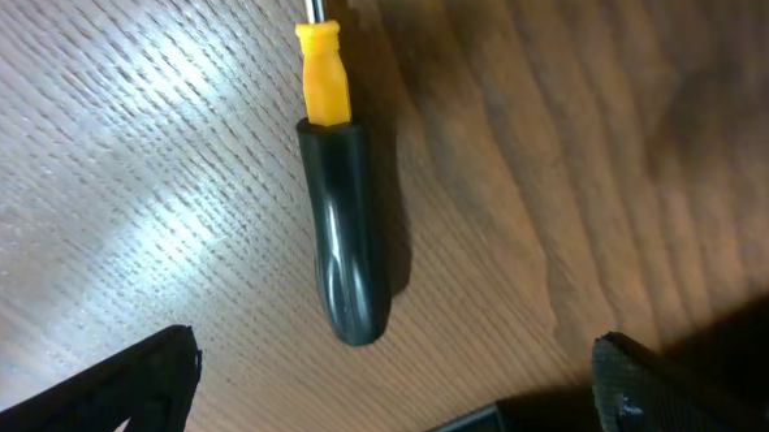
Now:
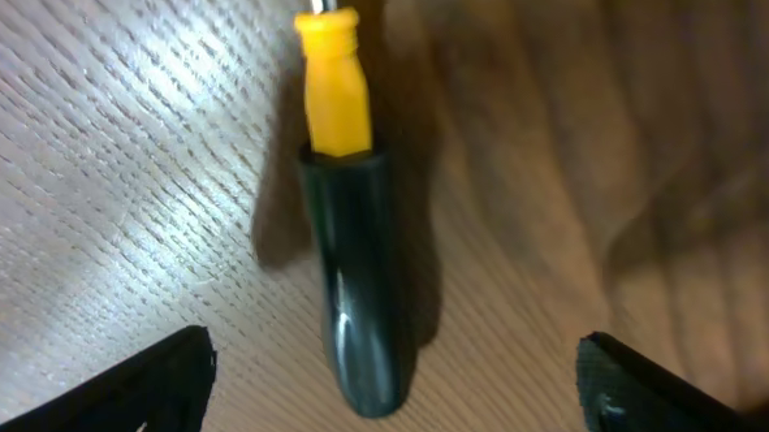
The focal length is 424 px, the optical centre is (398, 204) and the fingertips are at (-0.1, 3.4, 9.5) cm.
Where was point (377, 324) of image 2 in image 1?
[358, 257]
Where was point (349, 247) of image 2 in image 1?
[336, 196]
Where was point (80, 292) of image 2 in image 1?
[116, 250]
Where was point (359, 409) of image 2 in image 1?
[345, 338]
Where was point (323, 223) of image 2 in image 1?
[315, 178]
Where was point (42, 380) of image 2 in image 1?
[78, 333]
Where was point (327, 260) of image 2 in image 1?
[319, 211]
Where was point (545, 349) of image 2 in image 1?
[498, 295]
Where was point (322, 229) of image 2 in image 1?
[314, 184]
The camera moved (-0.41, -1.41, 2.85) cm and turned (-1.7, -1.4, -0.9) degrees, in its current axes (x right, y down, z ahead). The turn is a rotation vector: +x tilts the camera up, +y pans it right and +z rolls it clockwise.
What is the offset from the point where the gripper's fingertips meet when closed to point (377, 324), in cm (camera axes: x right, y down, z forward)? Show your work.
Match in image 1: (358, 257)
Lens distortion: small
Without the rotation = (358, 257) rotated by (1.7, 1.4, 0.9) degrees = (368, 244)
Shift in y = 244 - 324 = -80 px
Pixels from centre = 244 - 204 = 40 px
Depth = (focal length · move down - pixels from centre · move ahead) / shift = (424 · (-1.41) - 40 · 2.85) / (-80) = (-597.84 - 114) / (-80) = -711.84 / (-80) = 8.9 cm
Right of the camera = (x - centre x) · depth / focal length = (377 - 398) · 8.9 / 424 = -0.4 cm
Down from the camera = (y - centre y) · depth / focal length = (324 - 204) · 8.9 / 424 = 2.5 cm
Offset = (right, down, depth) - fingertips = (-0.4, 2.5, 8.9) - (-0.1, 3.4, 9.5) = (-0.3, -0.9, -0.6) cm
Is that point where the fingertips would close? maybe
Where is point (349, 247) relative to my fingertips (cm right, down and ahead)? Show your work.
Match in image 1: (336, 196)
Lens distortion: small
Without the rotation = (336, 196) rotated by (1.7, 1.4, 0.9) degrees = (347, 183)
Shift in y = 183 - 247 = -64 px
Pixels from centre = 183 - 204 = -21 px
Depth = (focal length · move down - pixels from centre · move ahead) / shift = (424 · (-1.41) - (-21) · 2.85) / (-64) = (-597.84 - (-59.85)) / (-64) = -537.99 / (-64) = 8.4 cm
Right of the camera = (x - centre x) · depth / focal length = (349 - 398) · 8.4 / 424 = -1.0 cm
Down from the camera = (y - centre y) · depth / focal length = (247 - 204) · 8.4 / 424 = 0.9 cm
Offset = (right, down, depth) - fingertips = (-1.0, 0.9, 8.4) - (-0.1, 3.4, 9.5) = (-0.9, -2.5, -1.1) cm
Is that point where the fingertips would close? no
